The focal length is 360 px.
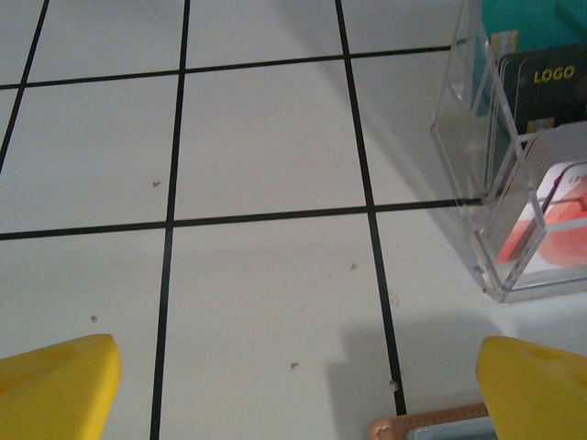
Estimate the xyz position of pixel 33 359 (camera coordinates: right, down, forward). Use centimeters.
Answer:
(-5.5, 2.9, 7.6)

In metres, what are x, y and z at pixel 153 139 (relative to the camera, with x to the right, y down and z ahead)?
(-0.077, -0.046, 0.201)

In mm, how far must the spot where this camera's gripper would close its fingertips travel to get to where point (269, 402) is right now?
68

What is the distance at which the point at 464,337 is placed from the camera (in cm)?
15.3

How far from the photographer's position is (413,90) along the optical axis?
8.00 inches

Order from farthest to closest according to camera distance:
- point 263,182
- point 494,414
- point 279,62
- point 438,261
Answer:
1. point 279,62
2. point 263,182
3. point 438,261
4. point 494,414

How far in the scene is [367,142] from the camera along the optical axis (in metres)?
0.19

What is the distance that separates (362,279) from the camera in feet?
0.54

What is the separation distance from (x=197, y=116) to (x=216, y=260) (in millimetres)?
86

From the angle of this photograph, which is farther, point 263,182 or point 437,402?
point 263,182

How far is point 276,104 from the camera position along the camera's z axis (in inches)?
8.07

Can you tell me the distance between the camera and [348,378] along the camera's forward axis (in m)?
0.15

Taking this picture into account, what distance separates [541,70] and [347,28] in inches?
4.90

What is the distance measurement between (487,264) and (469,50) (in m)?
0.09

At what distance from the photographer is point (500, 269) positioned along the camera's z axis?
0.15m

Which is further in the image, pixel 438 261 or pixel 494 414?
pixel 438 261

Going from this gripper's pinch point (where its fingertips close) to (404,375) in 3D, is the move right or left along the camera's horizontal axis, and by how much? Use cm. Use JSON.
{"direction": "right", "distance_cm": 4.5}

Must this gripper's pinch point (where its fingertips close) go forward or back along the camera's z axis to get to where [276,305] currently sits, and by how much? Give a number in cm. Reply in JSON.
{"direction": "forward", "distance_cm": 6.9}

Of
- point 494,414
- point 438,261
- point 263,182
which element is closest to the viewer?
point 494,414

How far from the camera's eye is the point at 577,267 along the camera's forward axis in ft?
0.49

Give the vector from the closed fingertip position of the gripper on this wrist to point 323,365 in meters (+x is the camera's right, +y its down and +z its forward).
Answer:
(0.012, 0.026, 0.058)

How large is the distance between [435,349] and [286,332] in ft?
0.21

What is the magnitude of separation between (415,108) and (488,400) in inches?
6.04

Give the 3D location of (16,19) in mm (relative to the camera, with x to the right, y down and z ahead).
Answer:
(-187, -137, 245)

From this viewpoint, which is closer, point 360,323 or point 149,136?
point 360,323

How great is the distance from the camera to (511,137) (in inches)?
5.12

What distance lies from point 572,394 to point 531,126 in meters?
0.11
